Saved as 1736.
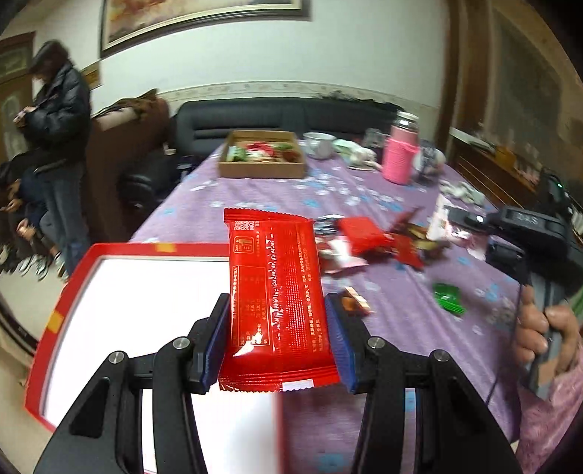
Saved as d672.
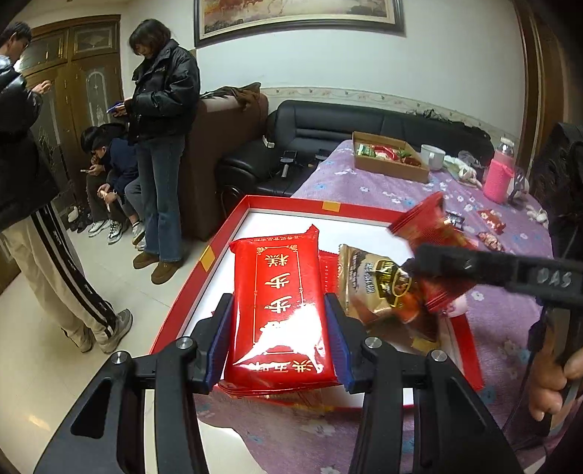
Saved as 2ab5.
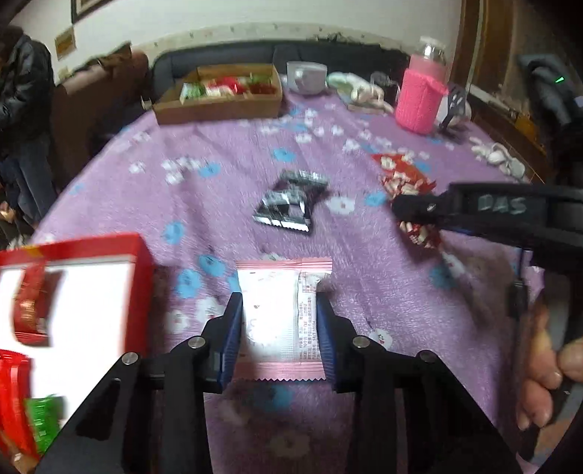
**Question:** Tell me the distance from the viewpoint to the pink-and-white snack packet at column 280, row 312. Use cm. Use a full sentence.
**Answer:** The camera's distance to the pink-and-white snack packet at column 280, row 312 comes out to 11.5 cm.

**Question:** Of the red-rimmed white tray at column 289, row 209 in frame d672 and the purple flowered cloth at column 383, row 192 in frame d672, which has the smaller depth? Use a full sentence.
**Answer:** Of the red-rimmed white tray at column 289, row 209 in frame d672 and the purple flowered cloth at column 383, row 192 in frame d672, the lower depth value goes to the red-rimmed white tray.

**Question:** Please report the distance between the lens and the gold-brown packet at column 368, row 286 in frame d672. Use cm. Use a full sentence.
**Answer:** In camera coordinates, the gold-brown packet at column 368, row 286 in frame d672 has a depth of 14.7 cm.

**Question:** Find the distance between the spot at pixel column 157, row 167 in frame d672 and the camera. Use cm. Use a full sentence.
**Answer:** The camera sees the spot at pixel column 157, row 167 in frame d672 at a depth of 98.7 cm.

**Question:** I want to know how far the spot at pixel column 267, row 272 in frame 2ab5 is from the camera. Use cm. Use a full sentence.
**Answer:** From the lens, the spot at pixel column 267, row 272 in frame 2ab5 is about 13.2 cm away.

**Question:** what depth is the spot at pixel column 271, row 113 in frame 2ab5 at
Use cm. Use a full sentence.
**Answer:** The spot at pixel column 271, row 113 in frame 2ab5 appears at a camera distance of 30.9 cm.

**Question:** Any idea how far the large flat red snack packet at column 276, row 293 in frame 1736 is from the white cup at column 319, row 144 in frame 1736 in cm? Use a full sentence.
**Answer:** A straight line from the large flat red snack packet at column 276, row 293 in frame 1736 to the white cup at column 319, row 144 in frame 1736 would be 56.2 cm long.

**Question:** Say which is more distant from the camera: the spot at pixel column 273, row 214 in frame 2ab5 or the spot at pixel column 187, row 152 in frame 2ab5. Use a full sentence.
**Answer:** Between the spot at pixel column 273, row 214 in frame 2ab5 and the spot at pixel column 187, row 152 in frame 2ab5, the one lying at greater depth is the spot at pixel column 187, row 152 in frame 2ab5.

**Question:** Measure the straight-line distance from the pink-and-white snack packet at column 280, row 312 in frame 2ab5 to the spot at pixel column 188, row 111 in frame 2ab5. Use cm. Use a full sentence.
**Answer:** A string stretched from the pink-and-white snack packet at column 280, row 312 in frame 2ab5 to the spot at pixel column 188, row 111 in frame 2ab5 would measure 32.0 cm.

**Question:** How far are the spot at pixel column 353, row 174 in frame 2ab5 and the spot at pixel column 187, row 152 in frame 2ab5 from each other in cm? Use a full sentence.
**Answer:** Measured point to point, the spot at pixel column 353, row 174 in frame 2ab5 and the spot at pixel column 187, row 152 in frame 2ab5 are 19.5 cm apart.

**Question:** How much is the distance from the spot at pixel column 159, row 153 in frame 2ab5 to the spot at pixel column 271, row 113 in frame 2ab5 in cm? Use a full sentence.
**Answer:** The 3D distance between the spot at pixel column 159, row 153 in frame 2ab5 and the spot at pixel column 271, row 113 in frame 2ab5 comes to 17.2 cm.

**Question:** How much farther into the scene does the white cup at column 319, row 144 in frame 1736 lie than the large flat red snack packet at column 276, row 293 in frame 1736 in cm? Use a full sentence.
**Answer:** The extra depth of the white cup at column 319, row 144 in frame 1736 over the large flat red snack packet at column 276, row 293 in frame 1736 is 48.1 cm.

